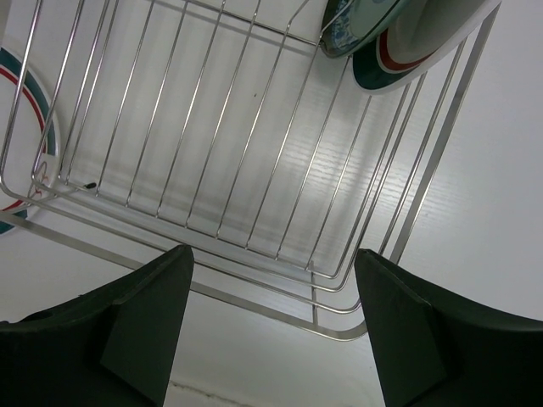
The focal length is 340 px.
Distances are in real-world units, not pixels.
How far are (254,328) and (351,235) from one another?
13.7cm

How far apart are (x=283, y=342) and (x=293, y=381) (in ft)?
0.15

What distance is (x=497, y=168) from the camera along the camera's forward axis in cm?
31.8

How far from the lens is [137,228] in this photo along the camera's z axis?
13.11 inches

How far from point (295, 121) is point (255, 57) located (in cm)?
7.1

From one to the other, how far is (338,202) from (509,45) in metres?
0.21

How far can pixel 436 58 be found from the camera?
0.551ft

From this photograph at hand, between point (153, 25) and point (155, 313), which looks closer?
point (155, 313)

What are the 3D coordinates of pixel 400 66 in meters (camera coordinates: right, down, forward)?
(0.080, -0.092, 0.215)

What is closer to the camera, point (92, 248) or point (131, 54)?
point (92, 248)

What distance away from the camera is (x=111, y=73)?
1.048 feet

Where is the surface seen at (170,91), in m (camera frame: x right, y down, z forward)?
(-0.103, -0.111, 0.320)

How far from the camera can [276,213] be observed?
0.33 m

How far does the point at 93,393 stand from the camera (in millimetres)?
71

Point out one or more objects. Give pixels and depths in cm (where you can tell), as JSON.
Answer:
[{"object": "teal-blue patterned plate", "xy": [352, 21], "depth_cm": 26.5}, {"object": "red ring", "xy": [407, 51]}]

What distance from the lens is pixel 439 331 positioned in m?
0.07

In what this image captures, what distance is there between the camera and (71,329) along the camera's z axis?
0.06 meters

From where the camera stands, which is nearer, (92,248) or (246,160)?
(92,248)
